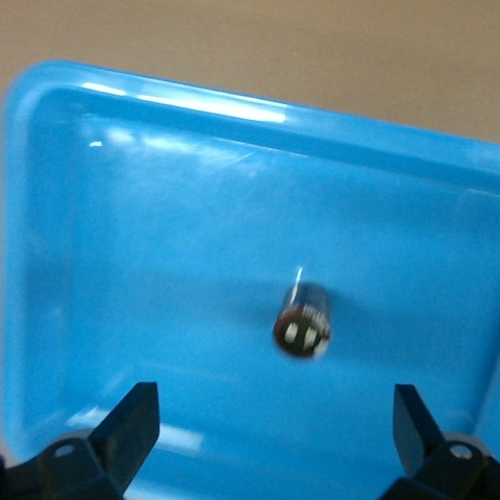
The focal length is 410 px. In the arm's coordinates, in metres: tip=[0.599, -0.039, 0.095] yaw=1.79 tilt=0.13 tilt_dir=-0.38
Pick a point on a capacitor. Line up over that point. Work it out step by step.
Capacitor: at (303, 321)
Where the gripper would land: (286, 362)
Offset right in the picture ≈ 0.009 m
Offset up in the picture ≈ 0.023 m
Picture right, in the arm's axes = (cos(yaw), sin(yaw)) = (cos(1.79), sin(1.79)) = (-0.217, 0.976)
Picture up, in the arm's axes = (-sin(yaw), cos(yaw)) = (-0.976, -0.217)
Move = offset right × picture right + offset up × picture up = 0.009 × (-0.217, 0.976) + 0.023 × (-0.976, -0.217) = (-0.024, 0.004) m
Target = tip + move = (0.599, -0.039) + (-0.024, 0.004) = (0.575, -0.035) m
Distance to move = √((-0.024)² + 0.004²) = 0.024 m
Lined up before moving (within 0.02 m)? 0.024 ≥ 0.02, so no
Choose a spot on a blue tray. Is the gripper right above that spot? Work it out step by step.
Blue tray: at (58, 260)
Where the gripper would land: (286, 362)
Offset right in the picture ≈ -0.149 m
Offset up in the picture ≈ 0.042 m
Picture right, in the arm's axes = (cos(yaw), sin(yaw)) = (cos(1.79), sin(1.79)) = (-0.217, 0.976)
Picture up, in the arm's axes = (-sin(yaw), cos(yaw)) = (-0.976, -0.217)
Move = offset right × picture right + offset up × picture up = -0.149 × (-0.217, 0.976) + 0.042 × (-0.976, -0.217) = (-0.009, -0.155) m
Target = tip + move = (0.599, -0.039) + (-0.009, -0.155) = (0.590, -0.194) m
Distance to move = √((-0.009)² + (-0.155)²) = 0.155 m
Lined up (within 0.02 m)? 0.155 ≥ 0.02, so no
